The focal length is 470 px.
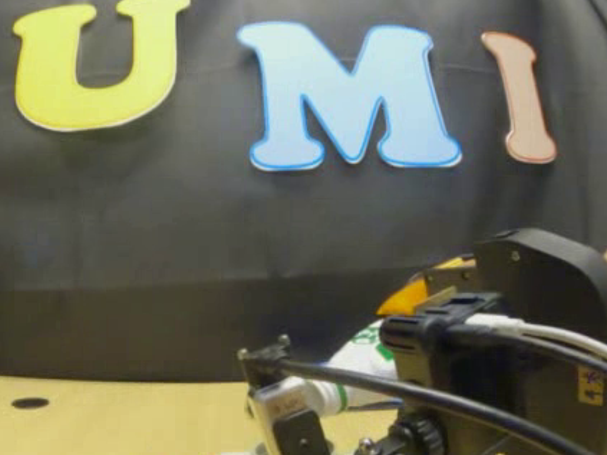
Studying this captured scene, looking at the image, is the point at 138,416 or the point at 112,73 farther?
the point at 112,73

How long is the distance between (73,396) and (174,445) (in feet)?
0.842

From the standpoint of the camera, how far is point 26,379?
0.667 m

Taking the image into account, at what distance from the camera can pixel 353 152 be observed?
0.783 metres

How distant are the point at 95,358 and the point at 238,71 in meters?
0.631

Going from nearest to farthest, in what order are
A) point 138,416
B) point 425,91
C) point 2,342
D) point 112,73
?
point 138,416, point 2,342, point 112,73, point 425,91

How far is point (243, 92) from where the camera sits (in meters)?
0.771

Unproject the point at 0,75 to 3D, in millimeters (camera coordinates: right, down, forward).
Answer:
(-544, -351, 686)

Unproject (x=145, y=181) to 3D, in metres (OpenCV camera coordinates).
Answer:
(-0.255, -0.089, 0.715)

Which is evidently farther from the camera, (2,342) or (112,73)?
(112,73)

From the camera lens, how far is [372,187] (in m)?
0.781

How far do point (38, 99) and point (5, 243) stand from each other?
0.304 meters

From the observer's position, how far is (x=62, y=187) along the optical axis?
2.245ft

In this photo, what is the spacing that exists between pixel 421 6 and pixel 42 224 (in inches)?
35.96

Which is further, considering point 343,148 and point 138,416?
point 343,148

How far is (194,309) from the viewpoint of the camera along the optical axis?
71.3 centimetres

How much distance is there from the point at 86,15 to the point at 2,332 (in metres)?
0.715

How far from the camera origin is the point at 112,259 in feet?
2.258

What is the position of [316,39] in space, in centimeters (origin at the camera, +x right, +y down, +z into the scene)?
(4.5, -40.6, 81.6)

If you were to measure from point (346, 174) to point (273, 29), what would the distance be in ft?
1.135

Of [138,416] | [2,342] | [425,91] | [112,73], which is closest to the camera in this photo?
[138,416]

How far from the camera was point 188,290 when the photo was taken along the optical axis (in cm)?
70.7

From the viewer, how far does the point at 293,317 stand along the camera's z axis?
741 millimetres
